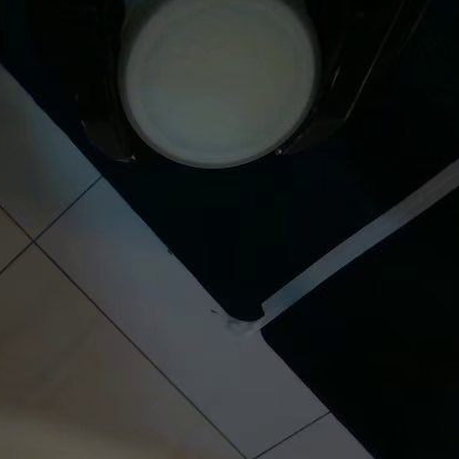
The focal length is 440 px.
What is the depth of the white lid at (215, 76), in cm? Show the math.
Physical span ≈ 3.1 cm
Edges: (125, 76), (314, 76)
Apparent span = 314 - 125 = 189 px
Depth = focal length × physical span / apparent span = 440 × 3.1 / 189 = 7.2 cm
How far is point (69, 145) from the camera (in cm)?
79.2
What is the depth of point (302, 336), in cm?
80.4
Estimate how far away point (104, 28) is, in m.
0.067
